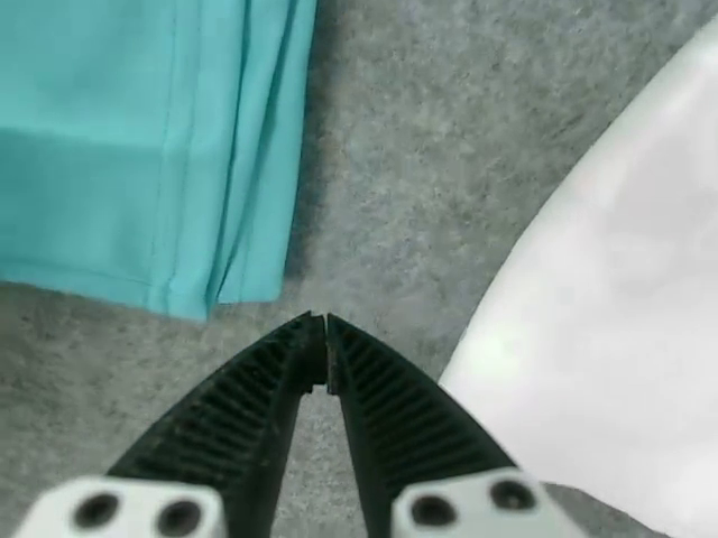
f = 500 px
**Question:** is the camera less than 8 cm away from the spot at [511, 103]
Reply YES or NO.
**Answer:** NO

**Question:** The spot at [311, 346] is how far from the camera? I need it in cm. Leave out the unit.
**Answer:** 12.4

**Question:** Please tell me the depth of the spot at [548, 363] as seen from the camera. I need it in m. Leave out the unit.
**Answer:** 0.179

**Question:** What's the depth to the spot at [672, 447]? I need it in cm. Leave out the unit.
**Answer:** 19.5

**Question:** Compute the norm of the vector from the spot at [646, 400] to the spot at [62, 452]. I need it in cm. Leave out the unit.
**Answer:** 23.2

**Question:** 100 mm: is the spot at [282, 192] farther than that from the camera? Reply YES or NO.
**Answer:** YES

